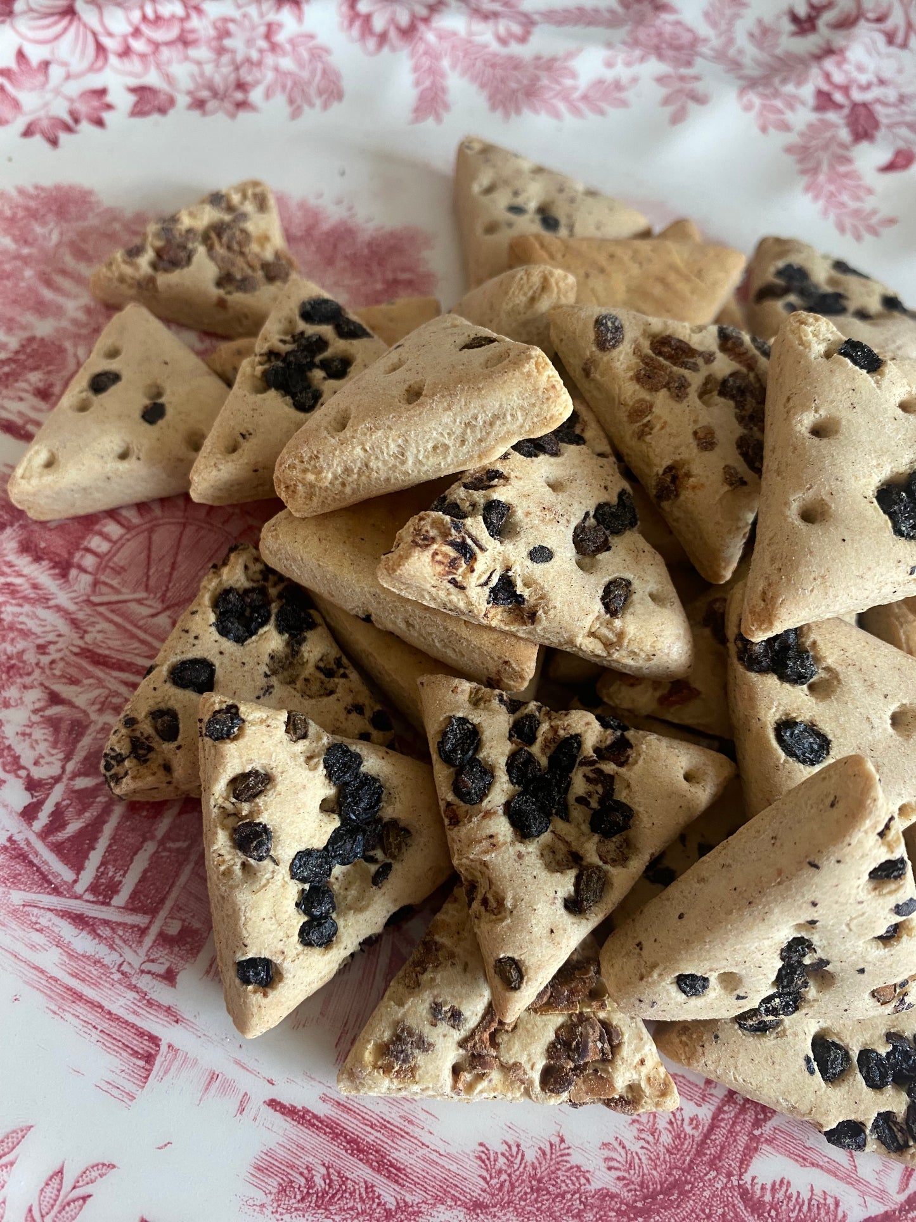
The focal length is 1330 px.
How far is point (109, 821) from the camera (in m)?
0.213
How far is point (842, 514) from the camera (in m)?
0.197
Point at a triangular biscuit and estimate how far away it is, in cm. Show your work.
Location: (551, 820)
Endpoints: (512, 1021), (573, 710)
Span in pixels = √((573 − 512)² + (1021 − 710)²) = 317 px
True span ≈ 4.7 cm
Depth = focal length × true span / span in pixels = 1330 × 4.7 / 317 = 19.7 cm
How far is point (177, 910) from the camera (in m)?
0.209
